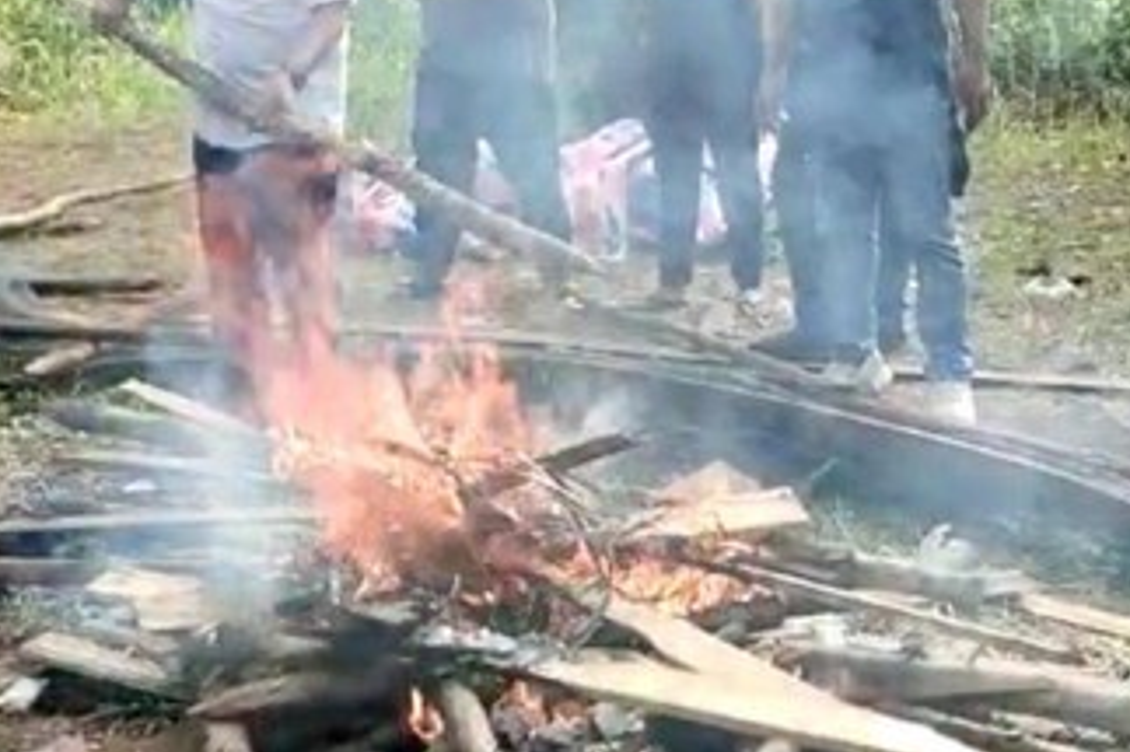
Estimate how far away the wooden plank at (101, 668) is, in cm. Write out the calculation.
Edge pixels: (19, 646), (183, 693)
Real size: about 32.7 cm
Apparent size = sqrt((183 - 19)^2 + (693 - 646)^2) = 171 px
Focal length: about 2180 px
Distance = focal length * real size / apparent size = 2180 * 32.7 / 171 = 416.9 cm
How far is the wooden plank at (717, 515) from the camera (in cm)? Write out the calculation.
Edge pixels: (625, 529), (805, 506)
Real size: about 37.2 cm
Apparent size = sqrt((805 - 625)^2 + (529 - 506)^2) = 181 px
Distance = focal length * real size / apparent size = 2180 * 37.2 / 181 = 448.0 cm
